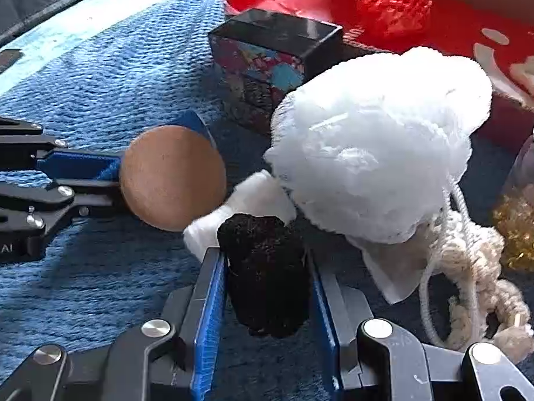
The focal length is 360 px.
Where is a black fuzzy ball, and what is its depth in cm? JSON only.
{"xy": [266, 286], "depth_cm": 10.5}
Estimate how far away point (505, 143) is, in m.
0.187
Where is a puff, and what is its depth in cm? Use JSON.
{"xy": [173, 186], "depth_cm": 17.2}
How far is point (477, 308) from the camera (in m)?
0.112
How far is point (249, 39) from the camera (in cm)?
18.4
